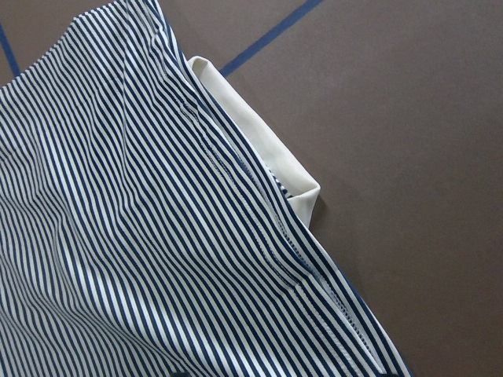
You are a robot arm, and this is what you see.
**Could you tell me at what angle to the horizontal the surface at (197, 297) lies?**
7 degrees

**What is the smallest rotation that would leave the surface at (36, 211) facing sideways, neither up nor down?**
75 degrees

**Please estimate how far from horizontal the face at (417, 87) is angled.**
0 degrees

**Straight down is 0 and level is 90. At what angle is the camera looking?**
23 degrees

